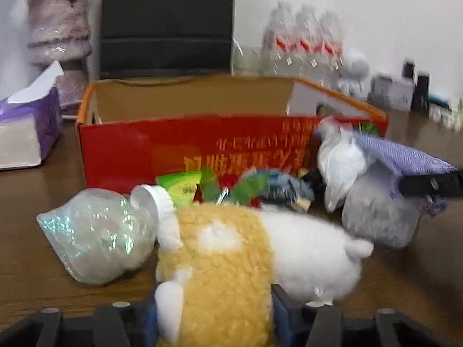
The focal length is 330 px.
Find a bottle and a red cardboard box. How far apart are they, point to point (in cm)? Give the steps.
Bottle: at (99, 240), depth ≈ 17.6 cm
Red cardboard box: at (178, 143), depth ≈ 28.1 cm
Offset in the image plane ≈ 8.1 cm
Depth offset = 28.1 - 17.6 = 10.5 cm
Distance = sqrt(offset in the image plane^2 + depth offset^2) = sqrt(8.1^2 + 10.5^2) = 13.3 cm
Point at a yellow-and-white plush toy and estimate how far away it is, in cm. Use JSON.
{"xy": [222, 288], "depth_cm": 12.2}
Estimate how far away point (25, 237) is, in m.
0.234
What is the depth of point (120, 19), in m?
0.512
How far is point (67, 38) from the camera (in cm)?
50.1
